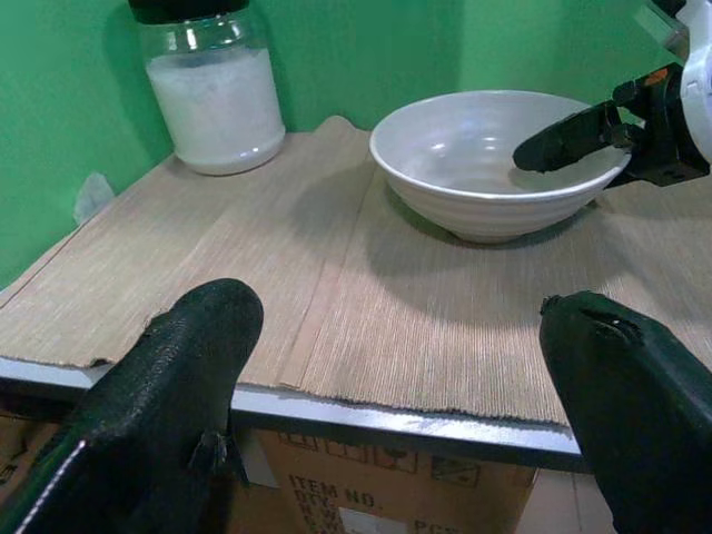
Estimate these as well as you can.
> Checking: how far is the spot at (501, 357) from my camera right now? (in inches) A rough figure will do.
Estimated at 10 inches.
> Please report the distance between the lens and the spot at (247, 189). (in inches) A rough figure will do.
Depth: 16 inches.
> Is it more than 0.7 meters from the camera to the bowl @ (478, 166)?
no
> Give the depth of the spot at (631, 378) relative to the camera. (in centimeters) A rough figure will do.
It's about 7 centimeters away.
